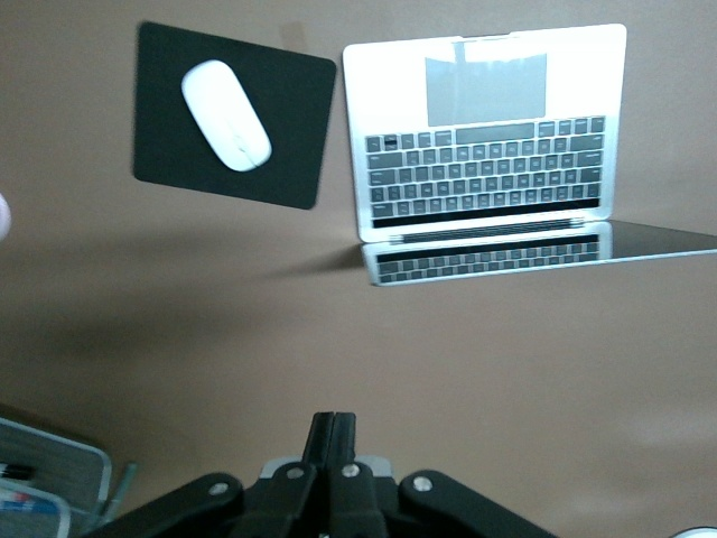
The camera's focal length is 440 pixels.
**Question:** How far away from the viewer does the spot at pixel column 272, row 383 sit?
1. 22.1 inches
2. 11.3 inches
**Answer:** 1. 22.1 inches

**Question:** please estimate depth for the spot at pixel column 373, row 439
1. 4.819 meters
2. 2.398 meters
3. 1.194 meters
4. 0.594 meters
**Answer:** 4. 0.594 meters

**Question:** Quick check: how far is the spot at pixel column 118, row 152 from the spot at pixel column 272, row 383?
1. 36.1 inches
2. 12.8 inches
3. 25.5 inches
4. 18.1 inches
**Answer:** 2. 12.8 inches

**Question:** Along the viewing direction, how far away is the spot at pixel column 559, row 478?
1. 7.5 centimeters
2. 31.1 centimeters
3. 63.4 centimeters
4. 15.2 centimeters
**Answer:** 3. 63.4 centimeters

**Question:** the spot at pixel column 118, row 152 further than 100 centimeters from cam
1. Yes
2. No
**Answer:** 2. No

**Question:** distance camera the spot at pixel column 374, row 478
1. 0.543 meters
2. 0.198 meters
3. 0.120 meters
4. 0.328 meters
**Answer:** 3. 0.120 meters

